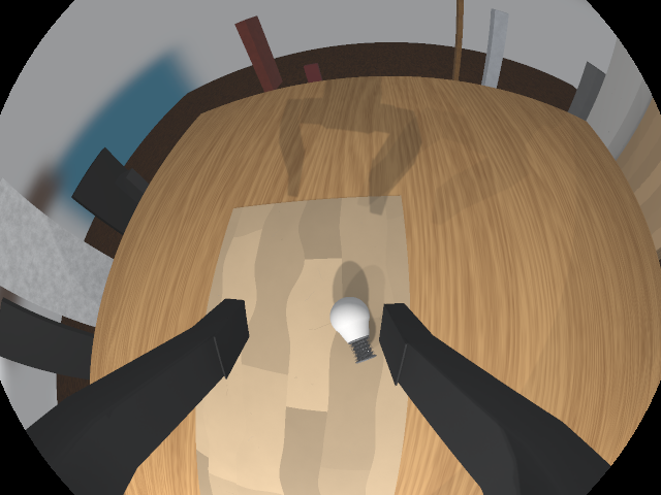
Input: Let me know how far beyond the bulb at pixel 353,326 the point at 412,139 sits along the viewing direction.
A: 67 mm B: 172 mm C: 107 mm
Output: C
Input: Which is at a greater distance from the camera, the point at 206,119 or the point at 510,249?
A: the point at 206,119 B: the point at 510,249
Output: A
Input: Say how far the bulb at pixel 353,326 is from the point at 427,291.
A: 113 mm B: 46 mm C: 72 mm
Output: C
